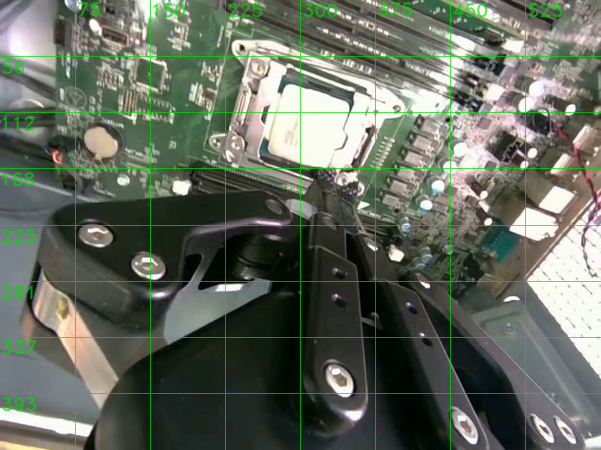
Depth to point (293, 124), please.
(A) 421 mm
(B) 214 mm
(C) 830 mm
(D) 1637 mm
B
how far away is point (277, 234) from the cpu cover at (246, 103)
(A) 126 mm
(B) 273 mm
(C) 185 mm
A
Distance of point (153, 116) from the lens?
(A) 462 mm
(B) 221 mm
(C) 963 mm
B
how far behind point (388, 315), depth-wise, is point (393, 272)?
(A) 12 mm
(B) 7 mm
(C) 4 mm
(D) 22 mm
D
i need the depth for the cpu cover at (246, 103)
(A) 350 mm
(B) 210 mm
B
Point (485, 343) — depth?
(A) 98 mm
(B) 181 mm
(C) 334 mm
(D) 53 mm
A
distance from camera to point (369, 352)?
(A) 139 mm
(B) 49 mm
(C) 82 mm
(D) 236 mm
C
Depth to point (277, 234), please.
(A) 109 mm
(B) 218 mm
A
